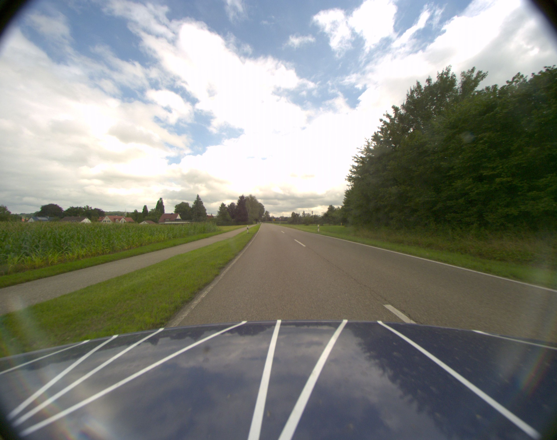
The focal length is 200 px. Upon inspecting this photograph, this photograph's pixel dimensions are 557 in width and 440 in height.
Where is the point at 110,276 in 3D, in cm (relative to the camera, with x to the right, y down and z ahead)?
(-600, 192, 692)

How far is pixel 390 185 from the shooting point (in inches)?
600

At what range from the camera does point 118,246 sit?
443 inches

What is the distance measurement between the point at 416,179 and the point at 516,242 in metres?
5.74

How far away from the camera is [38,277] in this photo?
22.0ft

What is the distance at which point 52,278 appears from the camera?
263 inches

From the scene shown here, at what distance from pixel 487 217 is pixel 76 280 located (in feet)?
57.0

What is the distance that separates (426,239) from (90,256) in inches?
718

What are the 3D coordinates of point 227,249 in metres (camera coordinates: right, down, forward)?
(-3.13, 1.62, 11.72)

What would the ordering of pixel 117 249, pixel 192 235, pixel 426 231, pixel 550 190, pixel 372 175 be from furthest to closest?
pixel 192 235, pixel 372 175, pixel 426 231, pixel 117 249, pixel 550 190

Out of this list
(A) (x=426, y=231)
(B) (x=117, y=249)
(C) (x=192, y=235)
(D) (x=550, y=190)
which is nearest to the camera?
(D) (x=550, y=190)

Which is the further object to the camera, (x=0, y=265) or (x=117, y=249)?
(x=117, y=249)

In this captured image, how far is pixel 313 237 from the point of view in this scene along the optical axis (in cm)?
1738

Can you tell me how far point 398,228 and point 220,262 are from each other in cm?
1466

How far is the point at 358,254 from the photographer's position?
870 centimetres

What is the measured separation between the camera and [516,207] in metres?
7.85

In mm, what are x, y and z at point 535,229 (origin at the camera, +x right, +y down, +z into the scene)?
(10152, 298, 7771)

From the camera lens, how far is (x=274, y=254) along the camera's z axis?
9.37 meters

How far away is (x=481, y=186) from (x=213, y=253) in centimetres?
1295

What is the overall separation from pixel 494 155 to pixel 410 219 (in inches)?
299

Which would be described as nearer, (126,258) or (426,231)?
(126,258)

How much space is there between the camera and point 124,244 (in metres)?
12.0

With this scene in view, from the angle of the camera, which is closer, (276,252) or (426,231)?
(276,252)
